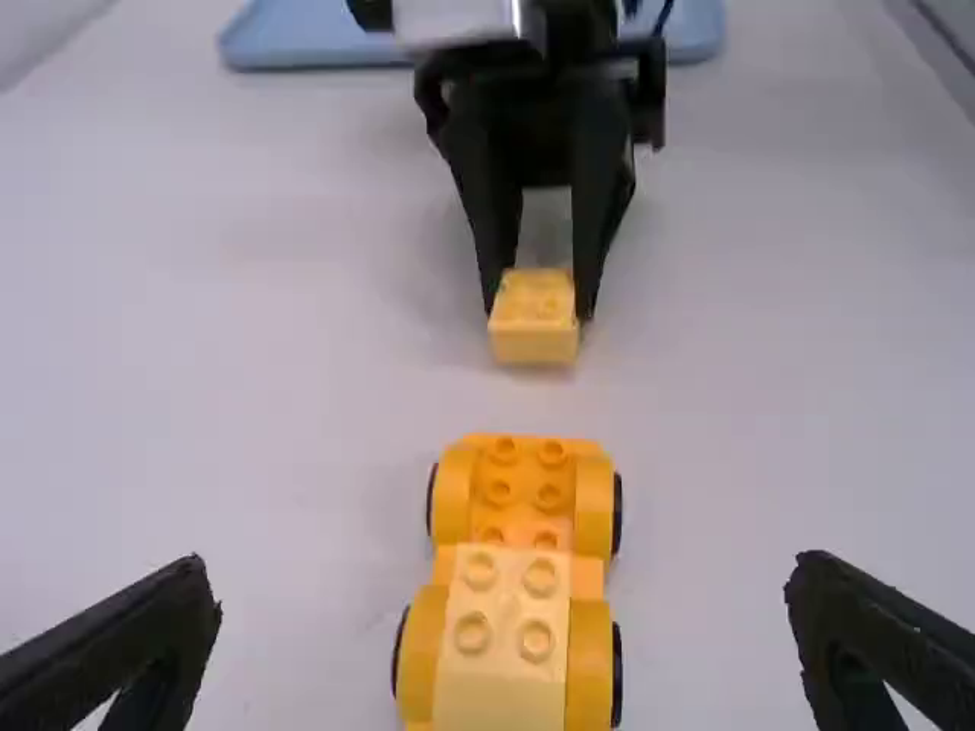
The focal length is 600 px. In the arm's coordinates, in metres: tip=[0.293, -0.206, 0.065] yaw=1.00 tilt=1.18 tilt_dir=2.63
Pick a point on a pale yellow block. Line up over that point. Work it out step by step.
Pale yellow block: pixel (503, 631)
Going straight down, the gripper lands at: (537, 684)
Error right in the picture ≈ -0.008 m
Error up in the picture ≈ 0.013 m
Picture right, in the arm's axes = (cos(yaw), sin(yaw)) = (cos(1.00), sin(1.00)) = (0.540, 0.841)
Picture up, in the arm's axes = (-sin(yaw), cos(yaw)) = (-0.841, 0.540)
Move = error right × picture right + error up × picture up = -0.008 × (0.540, 0.841) + 0.013 × (-0.841, 0.540) = (-0.015, 0.000) m
New position = tip + move = (0.293, -0.206) + (-0.015, 0.000) = (0.278, -0.206) m
Length of the move = √((-0.015)² + 0.000²) = 0.015 m
Lined up before moving (within 0.02 m)? 0.015 < 0.02, so yes
